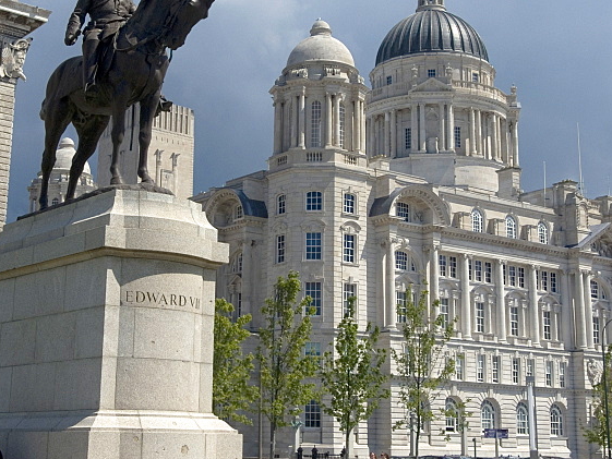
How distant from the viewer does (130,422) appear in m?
16.3

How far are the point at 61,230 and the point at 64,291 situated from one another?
1.22 meters

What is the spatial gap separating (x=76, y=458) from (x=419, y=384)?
60.4 m

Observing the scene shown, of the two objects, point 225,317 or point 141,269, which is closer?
point 141,269

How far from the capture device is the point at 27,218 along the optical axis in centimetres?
2031

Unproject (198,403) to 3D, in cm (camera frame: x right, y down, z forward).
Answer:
(-175, 282, 1746)

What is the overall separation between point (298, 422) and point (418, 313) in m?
11.5

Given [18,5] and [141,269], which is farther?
[18,5]

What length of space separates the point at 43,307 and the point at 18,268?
48.6 inches

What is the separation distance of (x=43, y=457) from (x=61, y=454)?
515 millimetres

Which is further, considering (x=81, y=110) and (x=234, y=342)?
(x=234, y=342)

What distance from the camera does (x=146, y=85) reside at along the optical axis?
62.2 ft

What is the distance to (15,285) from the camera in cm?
1909

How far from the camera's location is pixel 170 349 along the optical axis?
17.1 m

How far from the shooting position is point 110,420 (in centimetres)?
1618

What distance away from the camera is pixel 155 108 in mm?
19359

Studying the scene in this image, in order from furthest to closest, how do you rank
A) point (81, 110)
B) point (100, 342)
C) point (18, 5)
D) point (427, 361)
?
point (427, 361) → point (18, 5) → point (81, 110) → point (100, 342)

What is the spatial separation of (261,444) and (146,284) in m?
61.1

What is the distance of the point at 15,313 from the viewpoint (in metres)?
18.8

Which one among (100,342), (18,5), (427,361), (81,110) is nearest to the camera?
(100,342)

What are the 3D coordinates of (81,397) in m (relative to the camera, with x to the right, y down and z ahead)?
(-3.48, 2.60, 16.67)

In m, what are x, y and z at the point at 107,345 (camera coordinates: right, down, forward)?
(-3.07, 1.79, 16.63)

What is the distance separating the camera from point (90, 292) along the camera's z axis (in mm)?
17110
